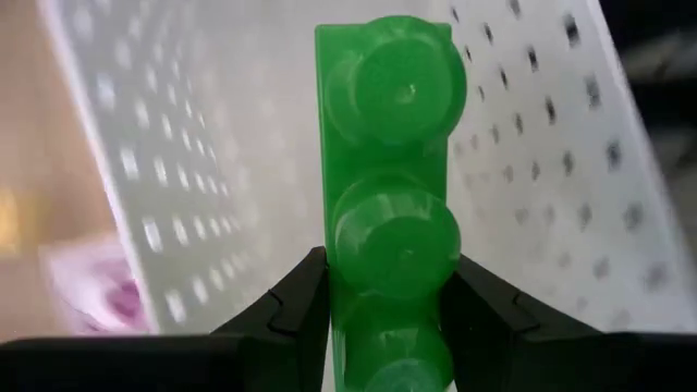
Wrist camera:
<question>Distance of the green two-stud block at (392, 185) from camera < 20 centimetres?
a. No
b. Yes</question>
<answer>b</answer>
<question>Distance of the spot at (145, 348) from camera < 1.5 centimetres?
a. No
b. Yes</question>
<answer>a</answer>
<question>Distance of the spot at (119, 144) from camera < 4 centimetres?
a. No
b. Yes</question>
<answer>a</answer>
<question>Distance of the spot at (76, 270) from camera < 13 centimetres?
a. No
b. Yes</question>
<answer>a</answer>
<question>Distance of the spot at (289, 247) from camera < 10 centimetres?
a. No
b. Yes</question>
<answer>a</answer>
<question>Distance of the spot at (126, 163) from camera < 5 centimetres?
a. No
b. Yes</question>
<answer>a</answer>
